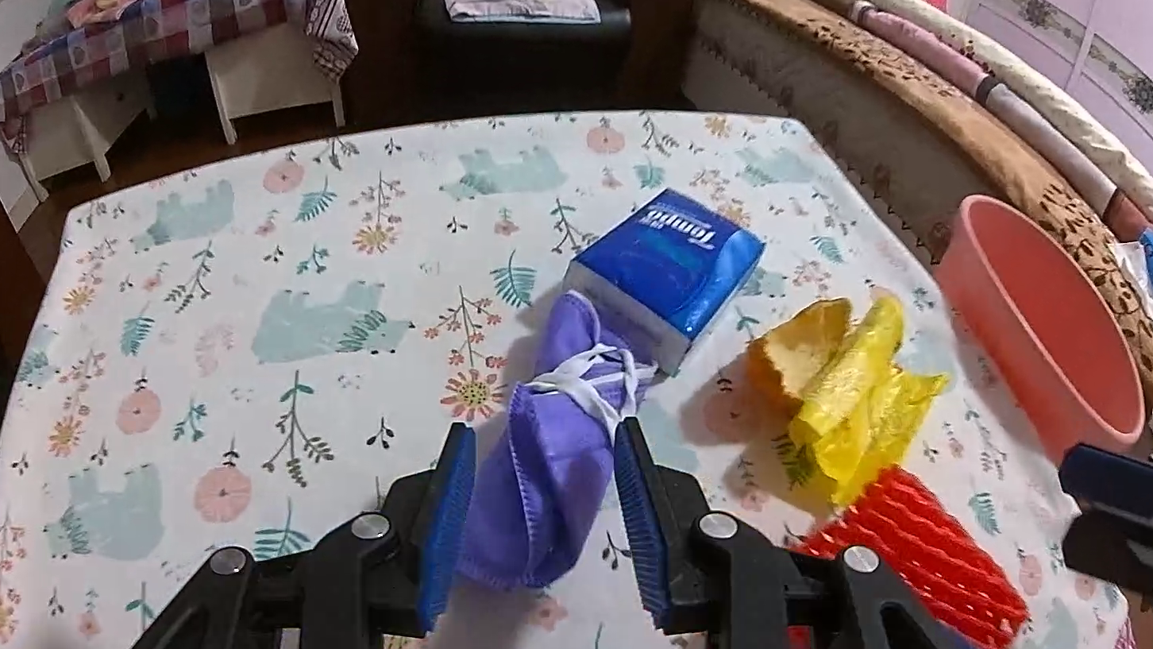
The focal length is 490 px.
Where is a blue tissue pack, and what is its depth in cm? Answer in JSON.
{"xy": [670, 263], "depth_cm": 17.5}
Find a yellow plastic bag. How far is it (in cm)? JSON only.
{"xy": [866, 410], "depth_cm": 15.3}
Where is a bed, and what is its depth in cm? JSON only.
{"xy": [940, 104], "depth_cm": 52.3}
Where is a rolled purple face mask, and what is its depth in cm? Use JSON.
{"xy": [551, 461], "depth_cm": 12.0}
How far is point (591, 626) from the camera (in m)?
0.115
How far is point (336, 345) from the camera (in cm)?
17.3
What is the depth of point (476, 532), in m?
0.119
